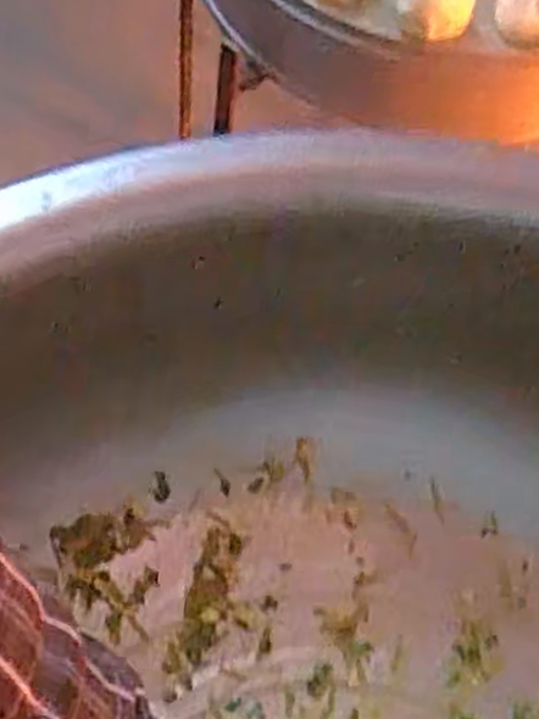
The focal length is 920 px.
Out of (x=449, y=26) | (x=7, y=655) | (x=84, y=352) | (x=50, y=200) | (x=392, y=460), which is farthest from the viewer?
(x=449, y=26)

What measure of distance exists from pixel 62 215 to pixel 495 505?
12.15 inches

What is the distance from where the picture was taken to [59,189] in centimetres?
42.5

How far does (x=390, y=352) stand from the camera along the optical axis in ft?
1.736

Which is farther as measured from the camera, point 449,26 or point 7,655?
point 449,26

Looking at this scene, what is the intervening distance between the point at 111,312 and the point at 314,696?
242 millimetres

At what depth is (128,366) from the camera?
52.0 centimetres

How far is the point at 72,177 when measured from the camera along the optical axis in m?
0.426

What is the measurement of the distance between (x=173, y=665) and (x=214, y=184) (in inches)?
10.46

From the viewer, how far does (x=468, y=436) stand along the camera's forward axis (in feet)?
1.802

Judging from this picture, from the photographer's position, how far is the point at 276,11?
0.921 m

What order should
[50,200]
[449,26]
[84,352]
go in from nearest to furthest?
[50,200]
[84,352]
[449,26]

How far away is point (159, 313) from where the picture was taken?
0.500 meters

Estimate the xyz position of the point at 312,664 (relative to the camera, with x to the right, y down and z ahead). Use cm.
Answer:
(2.4, 17.4, 51.8)

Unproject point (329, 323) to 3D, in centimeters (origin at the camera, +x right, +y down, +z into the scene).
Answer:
(3.2, -1.9, 51.6)

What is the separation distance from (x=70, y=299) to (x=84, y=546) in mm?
150

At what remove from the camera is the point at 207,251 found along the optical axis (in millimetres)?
475

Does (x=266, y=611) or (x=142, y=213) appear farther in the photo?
(x=266, y=611)

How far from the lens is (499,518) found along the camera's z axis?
0.559 meters

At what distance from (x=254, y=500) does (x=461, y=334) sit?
0.156 m

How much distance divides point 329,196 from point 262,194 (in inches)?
1.32

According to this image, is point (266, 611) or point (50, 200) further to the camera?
point (266, 611)

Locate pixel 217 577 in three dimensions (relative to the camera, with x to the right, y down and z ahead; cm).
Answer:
(-3.1, 12.9, 53.5)
